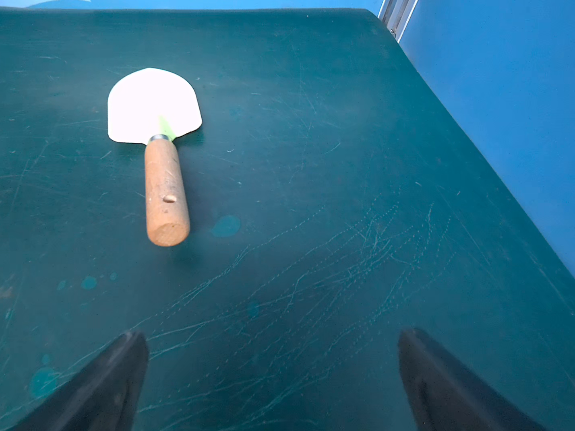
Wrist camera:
Input: how about the point at (x=183, y=301), is it farther than 10 inches from the camera
Write 1 for yes and 0 for no.
Output: 0
Input: how about the point at (x=316, y=137), is it farther than 25 inches from the camera
Write 1 for yes and 0 for no.
Output: 0
Input: how about the point at (x=534, y=313), is it farther than 3.7 inches from the camera
Write 1 for yes and 0 for no.
Output: 1
Input: how about the point at (x=98, y=420), is it farther than 2 inches from the camera
Write 1 for yes and 0 for no.
Output: 1
Input: how about the point at (x=340, y=269), is it farther than 4.8 inches from the camera
Write 1 for yes and 0 for no.
Output: 1
Input: how about the point at (x=478, y=400), is it farther than 1 inch from the camera
Write 1 for yes and 0 for no.
Output: 1
Input: Give the depth of the point at (x=358, y=7) relative to the camera. I need it in inches. Just the number.
Output: 16.6
